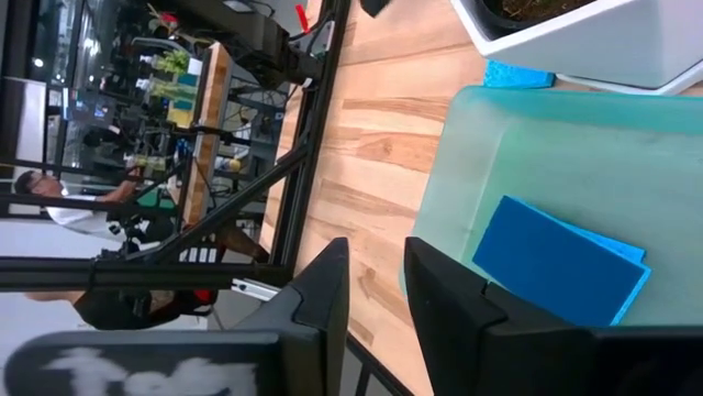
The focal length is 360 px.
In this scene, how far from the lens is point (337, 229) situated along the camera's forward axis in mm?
540

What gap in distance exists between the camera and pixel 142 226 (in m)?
1.671

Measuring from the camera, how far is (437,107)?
401 mm

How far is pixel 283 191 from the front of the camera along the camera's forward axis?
670 millimetres

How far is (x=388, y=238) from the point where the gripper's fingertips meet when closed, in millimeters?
337

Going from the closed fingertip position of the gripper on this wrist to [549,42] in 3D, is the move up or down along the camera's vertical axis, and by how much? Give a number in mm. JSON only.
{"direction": "up", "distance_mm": 93}

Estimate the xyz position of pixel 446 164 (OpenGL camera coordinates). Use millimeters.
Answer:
(103, 32, -379)

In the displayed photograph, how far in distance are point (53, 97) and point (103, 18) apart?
3.657 ft

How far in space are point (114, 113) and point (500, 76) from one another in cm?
308.4

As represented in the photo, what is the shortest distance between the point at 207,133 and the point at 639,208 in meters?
1.469

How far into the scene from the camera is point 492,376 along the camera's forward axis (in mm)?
56

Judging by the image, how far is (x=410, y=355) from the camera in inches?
15.24

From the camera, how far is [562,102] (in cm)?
28.5

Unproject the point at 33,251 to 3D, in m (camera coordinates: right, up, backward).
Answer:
(-2.867, -0.517, -3.207)

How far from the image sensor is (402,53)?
1.526 feet

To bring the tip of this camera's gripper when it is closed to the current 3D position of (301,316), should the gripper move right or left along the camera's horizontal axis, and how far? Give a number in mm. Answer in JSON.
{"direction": "left", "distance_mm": 19}

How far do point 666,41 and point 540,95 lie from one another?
0.129 meters

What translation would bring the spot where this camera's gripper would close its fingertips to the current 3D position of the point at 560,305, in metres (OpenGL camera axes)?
(0.134, -0.057, -0.134)

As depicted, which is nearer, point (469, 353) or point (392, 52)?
point (469, 353)

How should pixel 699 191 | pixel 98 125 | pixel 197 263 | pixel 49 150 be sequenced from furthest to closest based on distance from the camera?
1. pixel 49 150
2. pixel 98 125
3. pixel 197 263
4. pixel 699 191

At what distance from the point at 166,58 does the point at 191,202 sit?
0.673 meters

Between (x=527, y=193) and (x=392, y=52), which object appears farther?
(x=392, y=52)

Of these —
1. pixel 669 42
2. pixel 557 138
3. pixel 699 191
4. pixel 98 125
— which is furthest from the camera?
pixel 98 125

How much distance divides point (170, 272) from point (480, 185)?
1.469 feet

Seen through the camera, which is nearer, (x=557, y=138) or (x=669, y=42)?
(x=669, y=42)

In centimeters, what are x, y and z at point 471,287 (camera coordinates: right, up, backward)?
(2.5, -1.9, -7.2)

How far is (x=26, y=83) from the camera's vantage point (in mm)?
3941
